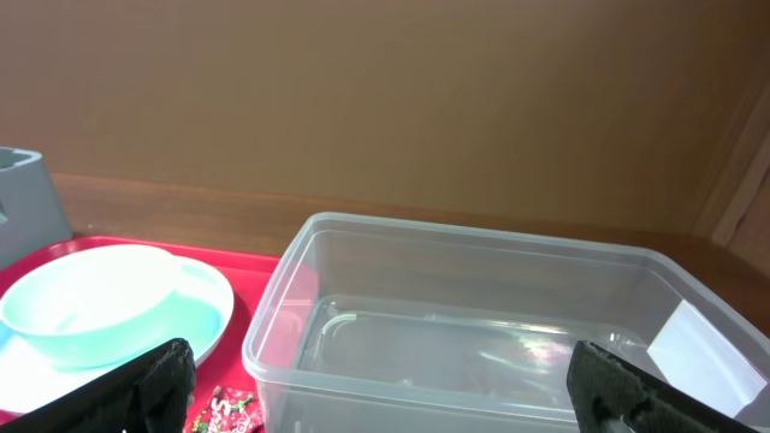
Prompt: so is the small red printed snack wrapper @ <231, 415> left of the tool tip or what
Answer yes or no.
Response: yes

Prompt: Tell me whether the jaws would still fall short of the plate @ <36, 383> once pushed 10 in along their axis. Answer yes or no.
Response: no

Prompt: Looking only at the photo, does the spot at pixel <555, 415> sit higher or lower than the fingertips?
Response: In the photo, the spot at pixel <555, 415> appears lower than the fingertips.

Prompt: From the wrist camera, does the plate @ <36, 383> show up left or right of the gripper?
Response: Going by the photo, left.

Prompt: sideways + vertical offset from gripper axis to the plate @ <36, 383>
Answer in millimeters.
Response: The alignment correction needed for the plate @ <36, 383> in the gripper's frame is 249 mm to the left and 154 mm down.

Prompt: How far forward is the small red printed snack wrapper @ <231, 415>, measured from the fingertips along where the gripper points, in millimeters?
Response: Looks like 109 mm.

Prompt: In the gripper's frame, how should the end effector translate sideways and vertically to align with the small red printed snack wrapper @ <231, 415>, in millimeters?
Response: The gripper should go 102 mm to the left and 160 mm down.

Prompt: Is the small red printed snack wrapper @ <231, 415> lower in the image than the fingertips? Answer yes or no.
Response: Yes.

